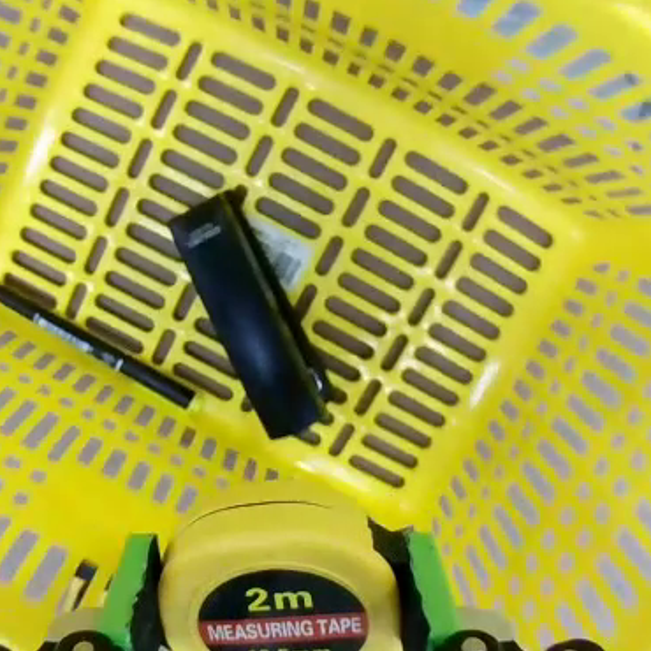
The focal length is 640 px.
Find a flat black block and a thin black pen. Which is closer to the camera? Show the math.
Flat black block: at (247, 312), depth ≈ 27.6 cm
Thin black pen: at (88, 347), depth ≈ 32.4 cm
Comparison: 27.6 < 32.4
Closer to the camera: flat black block
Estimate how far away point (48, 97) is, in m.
0.291
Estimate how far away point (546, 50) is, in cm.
15.7
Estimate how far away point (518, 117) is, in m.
0.217
